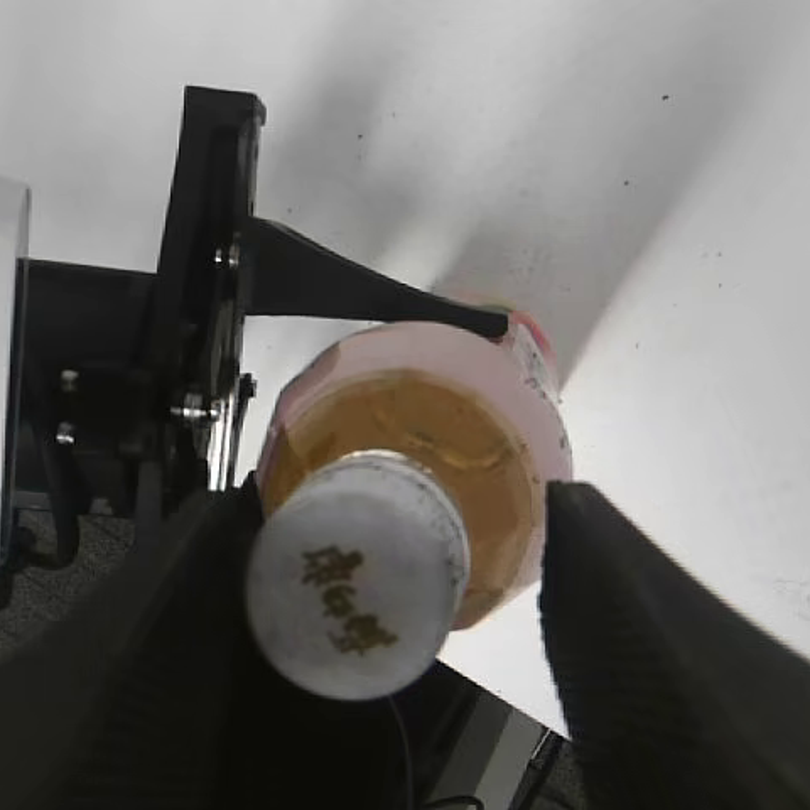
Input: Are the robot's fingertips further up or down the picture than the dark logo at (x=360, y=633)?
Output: up
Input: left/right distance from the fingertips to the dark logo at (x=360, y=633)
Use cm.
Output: left: 0.4
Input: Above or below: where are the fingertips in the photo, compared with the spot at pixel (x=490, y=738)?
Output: above
